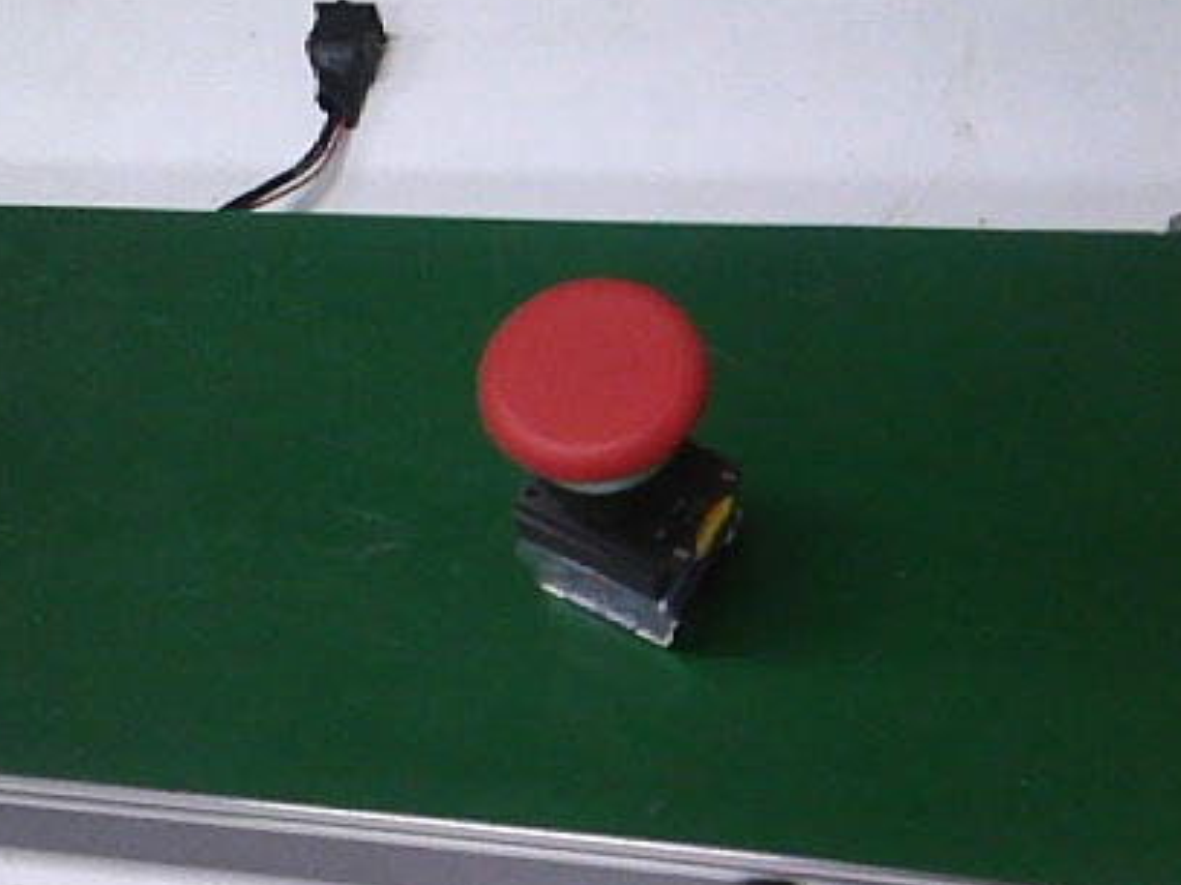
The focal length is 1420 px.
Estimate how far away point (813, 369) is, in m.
0.310
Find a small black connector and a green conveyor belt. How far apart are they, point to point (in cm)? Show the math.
Small black connector: at (346, 39), depth ≈ 44.7 cm
Green conveyor belt: at (1101, 593), depth ≈ 28.1 cm
Difference in the image plane ≈ 24.5 cm
Depth difference = 44.7 - 28.1 = 16.6 cm
Straight-line distance = sqrt(difference in the image plane^2 + depth difference^2) = sqrt(24.5^2 + 16.6^2) = 29.6 cm
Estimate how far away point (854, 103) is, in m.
0.426
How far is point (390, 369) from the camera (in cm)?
32.6
